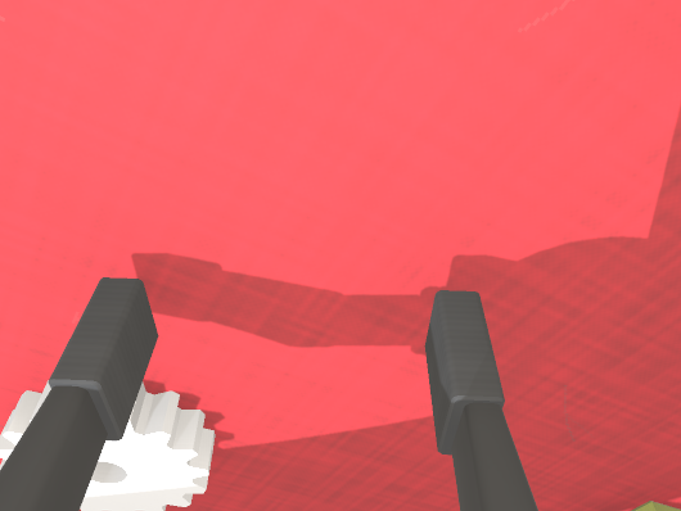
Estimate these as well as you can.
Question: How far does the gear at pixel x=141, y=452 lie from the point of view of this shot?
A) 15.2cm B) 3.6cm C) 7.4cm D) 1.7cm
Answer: A)

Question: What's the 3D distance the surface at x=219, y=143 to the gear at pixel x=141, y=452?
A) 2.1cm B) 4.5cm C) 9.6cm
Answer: C)

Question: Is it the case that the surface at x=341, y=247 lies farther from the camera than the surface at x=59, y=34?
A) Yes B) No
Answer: A)

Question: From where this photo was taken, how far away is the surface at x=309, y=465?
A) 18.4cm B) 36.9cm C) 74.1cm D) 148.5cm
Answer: A)

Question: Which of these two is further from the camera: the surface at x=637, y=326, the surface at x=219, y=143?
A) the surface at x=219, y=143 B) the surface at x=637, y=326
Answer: B)

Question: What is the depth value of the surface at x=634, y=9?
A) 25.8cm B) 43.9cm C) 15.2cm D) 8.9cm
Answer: D)

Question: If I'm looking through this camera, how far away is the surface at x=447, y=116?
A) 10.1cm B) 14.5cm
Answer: A)

